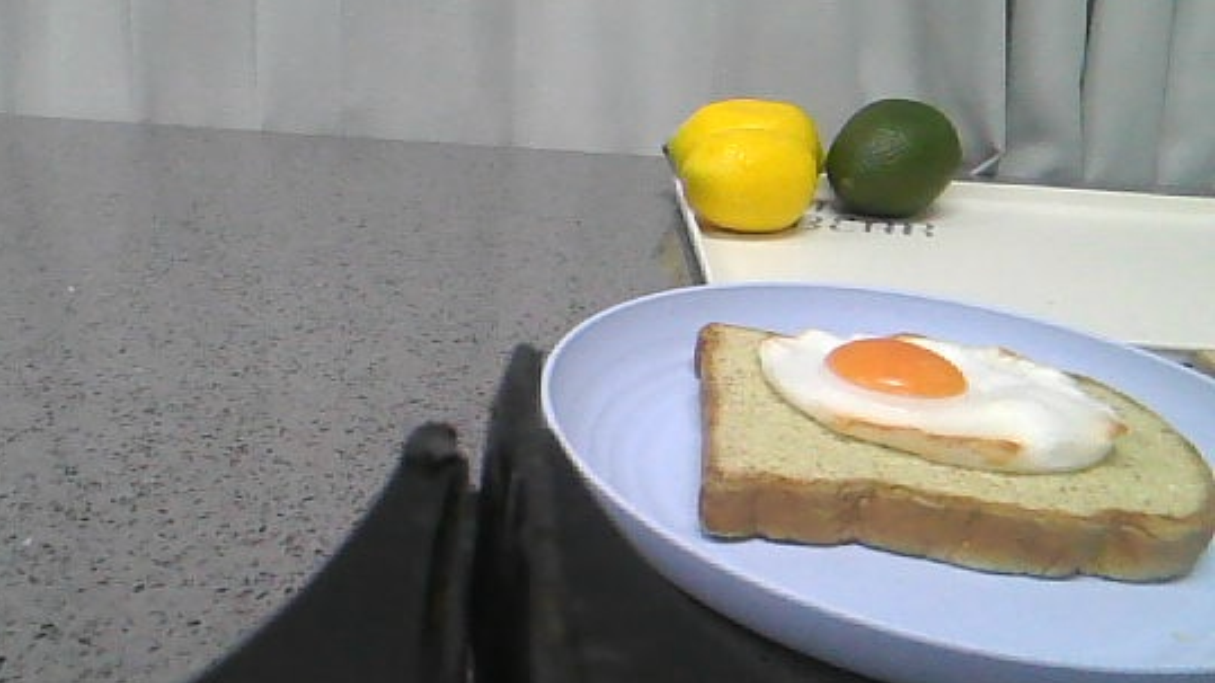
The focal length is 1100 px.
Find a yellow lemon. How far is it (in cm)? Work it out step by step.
Position in the image: (751, 179)
Edges: (684, 180), (814, 180)
Size in the image = 814 − 684 = 130 px
Real size ≈ 6.8 cm
Depth = focal length × real size / size in the image = 1100 × 6.8 / 130 = 57.5 cm
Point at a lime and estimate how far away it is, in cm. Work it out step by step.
Position in the image: (891, 163)
Edges: (844, 206), (940, 111)
Size in the image = √((940 − 844)² + (206 − 111)²) = 135 px
Real size ≈ 7.6 cm
Depth = focal length × real size / size in the image = 1100 × 7.6 / 135 = 61.9 cm
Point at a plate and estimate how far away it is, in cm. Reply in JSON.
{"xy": [997, 654], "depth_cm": 22.5}
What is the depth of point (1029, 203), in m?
0.680
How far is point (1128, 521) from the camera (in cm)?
28.8
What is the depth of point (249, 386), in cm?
39.6
